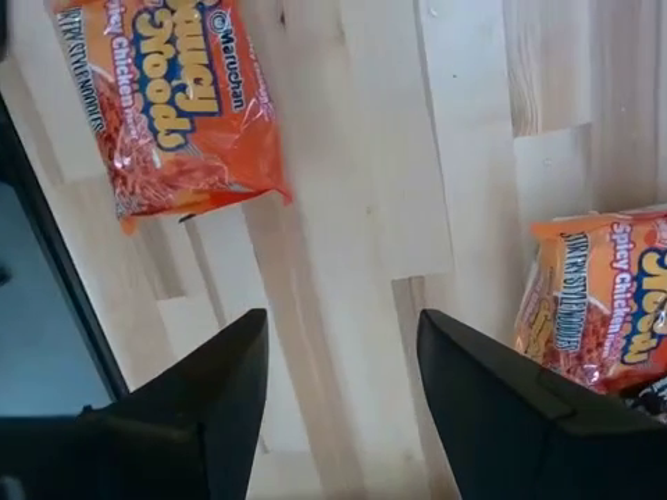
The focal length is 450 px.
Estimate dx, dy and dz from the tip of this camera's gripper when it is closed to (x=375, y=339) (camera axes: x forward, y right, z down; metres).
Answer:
(0.231, 0.027, 0.048)

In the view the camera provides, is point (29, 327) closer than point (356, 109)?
No

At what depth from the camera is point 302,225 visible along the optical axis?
0.312m

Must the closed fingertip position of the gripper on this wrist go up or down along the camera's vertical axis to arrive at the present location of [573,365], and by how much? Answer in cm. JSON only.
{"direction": "down", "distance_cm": 4.9}

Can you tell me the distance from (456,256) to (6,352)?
5.601 ft

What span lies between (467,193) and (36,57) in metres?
0.294

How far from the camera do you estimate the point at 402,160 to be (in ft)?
0.955

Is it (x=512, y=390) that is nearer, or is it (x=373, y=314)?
(x=512, y=390)

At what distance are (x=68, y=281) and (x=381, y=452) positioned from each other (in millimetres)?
289

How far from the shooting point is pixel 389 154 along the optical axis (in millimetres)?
290

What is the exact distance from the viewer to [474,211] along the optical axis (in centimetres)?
30.0

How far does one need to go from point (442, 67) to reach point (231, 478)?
0.257 m

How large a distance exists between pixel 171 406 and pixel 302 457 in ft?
1.194

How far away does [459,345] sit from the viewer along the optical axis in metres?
0.085

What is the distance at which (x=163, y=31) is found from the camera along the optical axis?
9.24 inches

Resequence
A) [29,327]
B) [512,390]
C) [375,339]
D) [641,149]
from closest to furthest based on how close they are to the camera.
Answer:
[512,390] < [641,149] < [375,339] < [29,327]

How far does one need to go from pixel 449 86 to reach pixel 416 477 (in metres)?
0.310

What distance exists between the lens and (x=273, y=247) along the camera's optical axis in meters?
0.319

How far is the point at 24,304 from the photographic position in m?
1.385

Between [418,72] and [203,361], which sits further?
[418,72]

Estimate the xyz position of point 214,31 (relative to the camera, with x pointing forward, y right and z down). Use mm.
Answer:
(231, -62, -114)

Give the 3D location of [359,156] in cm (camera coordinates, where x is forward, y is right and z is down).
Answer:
(29.2, 1.6, -6.0)

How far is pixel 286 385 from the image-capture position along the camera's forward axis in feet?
1.185

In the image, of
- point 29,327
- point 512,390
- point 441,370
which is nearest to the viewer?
point 512,390

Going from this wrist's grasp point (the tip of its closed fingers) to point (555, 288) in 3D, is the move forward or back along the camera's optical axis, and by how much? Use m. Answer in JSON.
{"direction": "forward", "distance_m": 0.146}

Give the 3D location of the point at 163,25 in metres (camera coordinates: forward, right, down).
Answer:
(0.234, -0.090, -0.119)

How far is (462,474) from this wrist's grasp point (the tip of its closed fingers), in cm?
3.9
